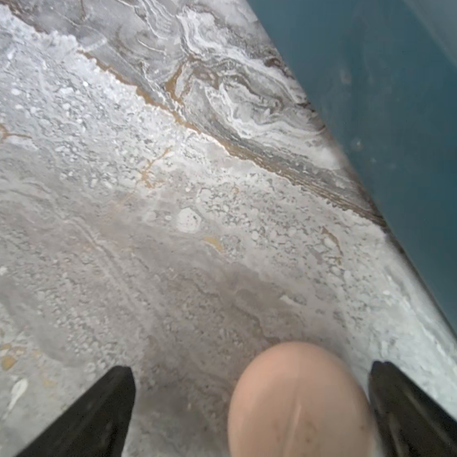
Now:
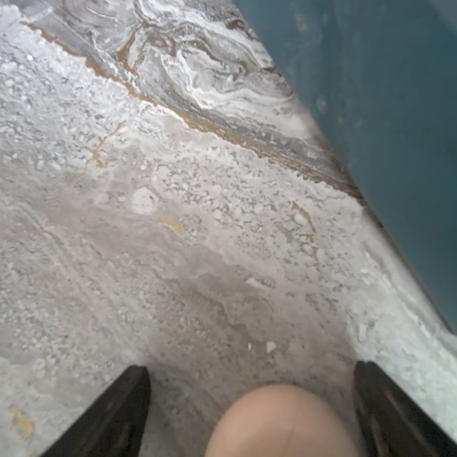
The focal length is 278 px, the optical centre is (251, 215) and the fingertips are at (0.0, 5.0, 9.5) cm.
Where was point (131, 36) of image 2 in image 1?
[178, 69]
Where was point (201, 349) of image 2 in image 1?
[238, 359]
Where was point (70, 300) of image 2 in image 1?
[120, 309]
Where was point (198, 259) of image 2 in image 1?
[236, 276]
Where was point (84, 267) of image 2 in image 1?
[132, 279]
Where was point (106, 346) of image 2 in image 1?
[152, 353]
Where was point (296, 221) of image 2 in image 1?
[326, 244]
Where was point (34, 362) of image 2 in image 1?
[86, 366]
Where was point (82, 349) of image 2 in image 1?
[129, 355]
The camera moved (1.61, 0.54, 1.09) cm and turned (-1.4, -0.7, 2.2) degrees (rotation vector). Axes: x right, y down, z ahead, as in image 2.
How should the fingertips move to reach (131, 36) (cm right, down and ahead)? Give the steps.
In image 1: (178, 69)
Lens distortion: small
With the camera's turn undone = (178, 69) rotated by (1.4, 0.7, -2.2) degrees = (175, 64)
Shift in x = 175 − 131 = 44 px
Pixels from centre = 175 − 251 = -76 px
Depth = (focal length × move right − pixels from centre × move ahead) ÷ shift = (278 × 1.61 − (-76) × 1.09) ÷ 44 = (447.58 − (-82.84)) ÷ 44 = 530.42 ÷ 44 = 12.1 cm
Right of the camera ≈ -5.2 cm
Down from the camera ≈ -7.3 cm
From the fingertips = (right, down, depth) − fingertips = (-5.2, -7.3, 12.1) − (0.0, 5.0, 9.5) = (-5.2, -12.3, 2.6) cm
Between the fingers? no
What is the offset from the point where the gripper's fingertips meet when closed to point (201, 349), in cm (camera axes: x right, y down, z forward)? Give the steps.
In image 1: (238, 359)
Lens distortion: small
With the camera's turn undone = (238, 359) rotated by (1.4, 0.7, -2.2) degrees = (247, 351)
Shift in x = 247 − 201 = 46 px
Pixels from centre = 247 − 251 = -4 px
Depth = (focal length × move right − pixels from centre × move ahead) ÷ shift = (278 × 1.61 − (-4) × 1.09) ÷ 46 = (447.58 − (-4.36)) ÷ 46 = 451.94 ÷ 46 = 9.8 cm
Right of the camera ≈ -1.8 cm
Down from the camera ≈ 4.4 cm
From the fingertips = (right, down, depth) − fingertips = (-1.8, 4.4, 9.8) − (0.0, 5.0, 9.5) = (-1.8, -0.6, 0.3) cm
Between the fingers? maybe
